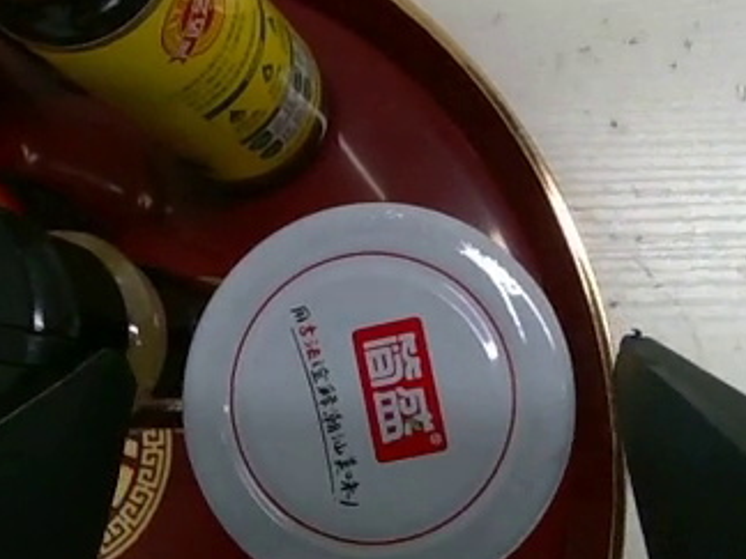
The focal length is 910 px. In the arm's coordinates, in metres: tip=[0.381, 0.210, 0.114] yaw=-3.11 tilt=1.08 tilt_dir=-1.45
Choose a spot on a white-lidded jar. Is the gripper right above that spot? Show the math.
White-lidded jar: pixel (376, 399)
Going straight down, the gripper lands at: (369, 364)
Error right in the image ~ 0.004 m
Error up in the image ~ -0.006 m
Image right, in the arm's axes = (cos(yaw), sin(yaw)) = (cos(-3.11), sin(-3.11)) = (-1.000, -0.032)
Image up, in the arm's axes = (-sin(yaw), cos(yaw)) = (0.032, -1.000)
Move = error right * image right + error up * image up = 0.004 * (-1.000, -0.032) + (-0.006) * (0.032, -1.000) = (-0.004, 0.006) m
Target = tip + move = (0.381, 0.210) + (-0.004, 0.006) = (0.377, 0.216) m
Length of the move = sqrt((-0.004)**2 + 0.006**2) = 0.007 m
Lined up (within 0.02 m)? 0.007 < 0.02, so yes
